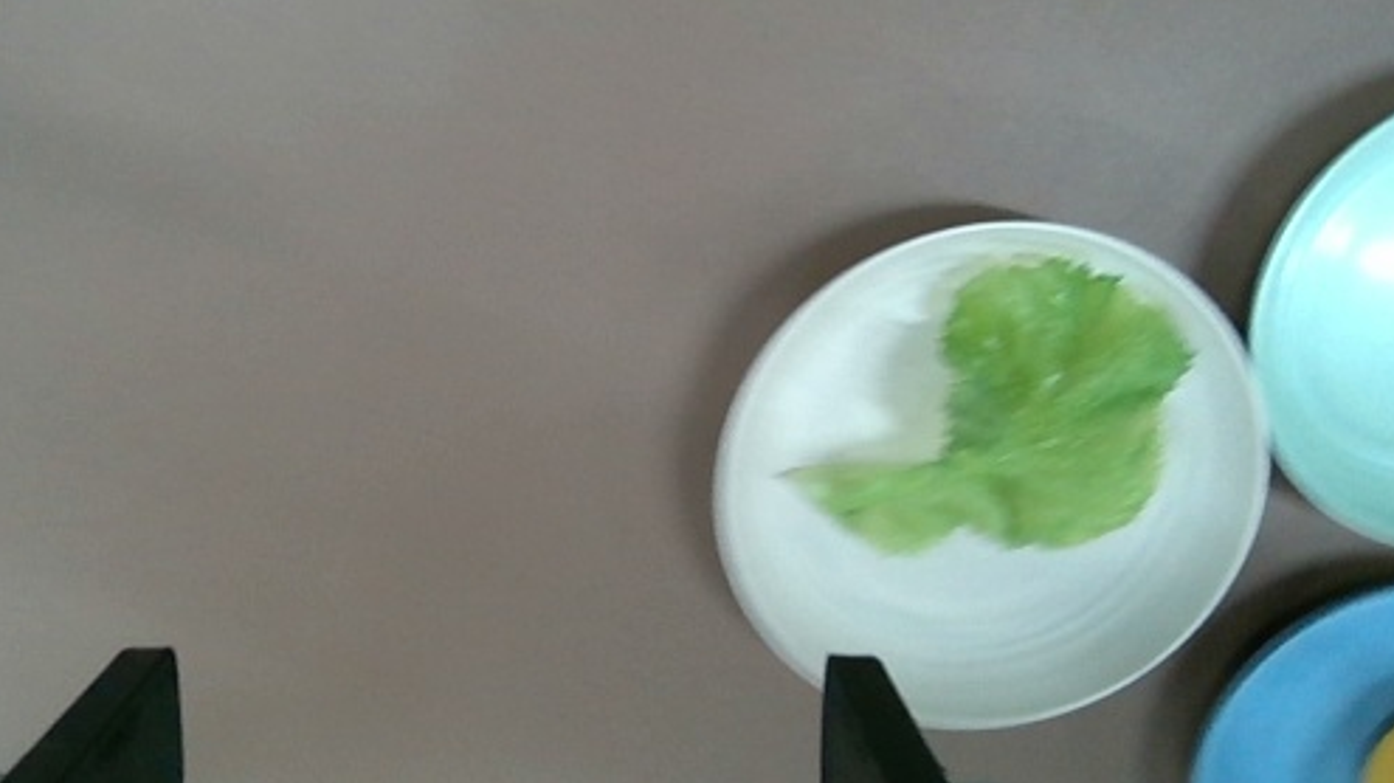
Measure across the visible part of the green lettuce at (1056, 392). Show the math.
Physical span ~ 14.1 cm
Opposite edges: (911, 550), (1141, 301)
Span in the image = sqrt((1141 - 911)**2 + (550 - 301)**2) = 339 px
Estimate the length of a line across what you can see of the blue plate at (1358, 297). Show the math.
Physical span ~ 16.0 cm
Opposite edges: (1355, 145), (1355, 528)
Span in the image = 528 - 145 = 383 px
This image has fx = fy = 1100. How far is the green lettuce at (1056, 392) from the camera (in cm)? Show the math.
Distance = focal length * physical span / span in the image = 1100 * 14.1 / 339 = 45.8 cm
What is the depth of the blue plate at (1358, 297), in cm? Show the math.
Distance = focal length * physical span / span in the image = 1100 * 16.0 / 383 = 46.0 cm
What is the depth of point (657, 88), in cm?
45.1
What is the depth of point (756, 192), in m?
0.461
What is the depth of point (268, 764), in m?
0.529
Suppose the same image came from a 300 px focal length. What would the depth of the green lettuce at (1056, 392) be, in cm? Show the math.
Distance = focal length * physical span / span in the image = 300 * 14.1 / 339 = 12.5 cm
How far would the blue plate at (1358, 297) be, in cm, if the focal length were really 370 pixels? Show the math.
Distance = focal length * physical span / span in the image = 370 * 16.0 / 383 = 15.5 cm
